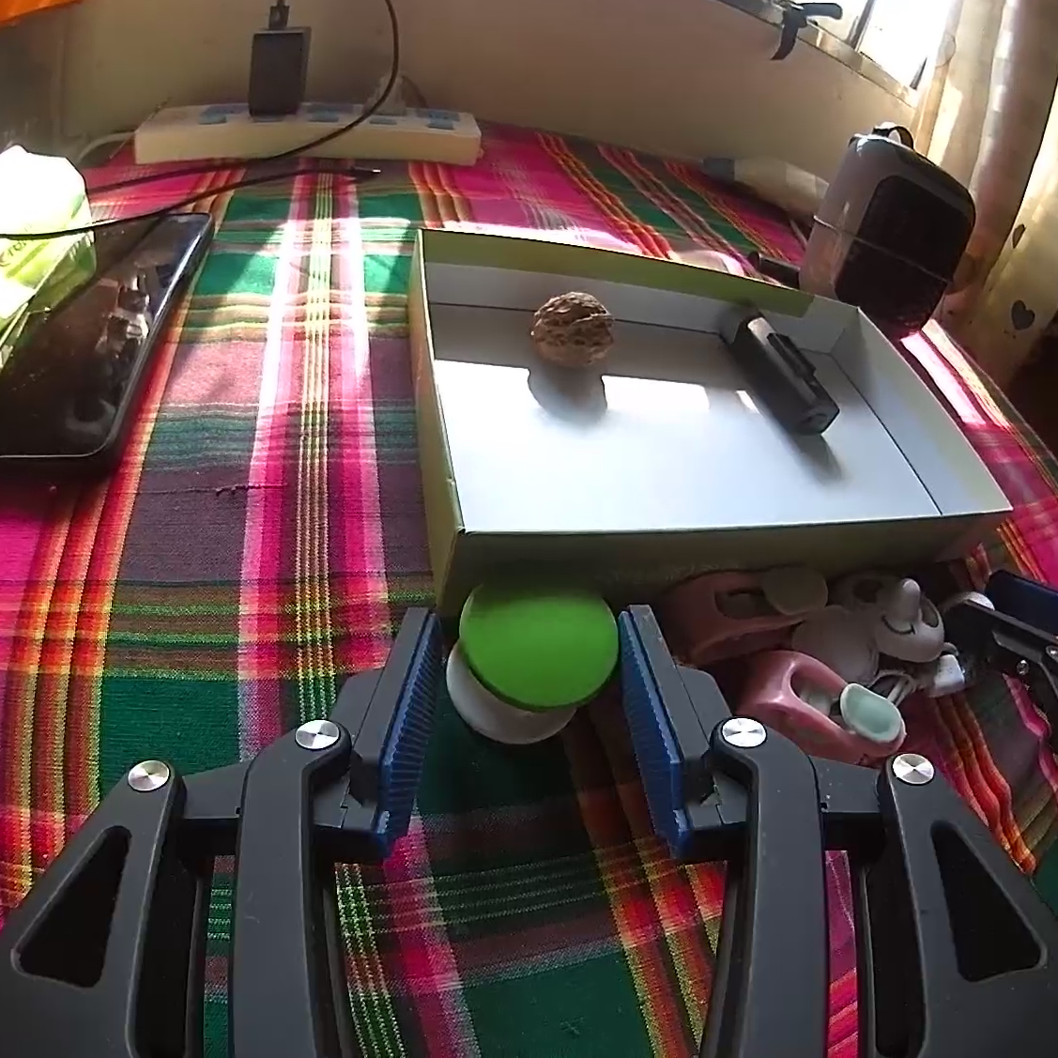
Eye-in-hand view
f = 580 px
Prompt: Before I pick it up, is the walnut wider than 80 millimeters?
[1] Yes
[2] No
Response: [2]

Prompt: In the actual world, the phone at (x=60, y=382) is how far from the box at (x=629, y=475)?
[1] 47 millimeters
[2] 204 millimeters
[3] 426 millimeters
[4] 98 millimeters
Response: [2]

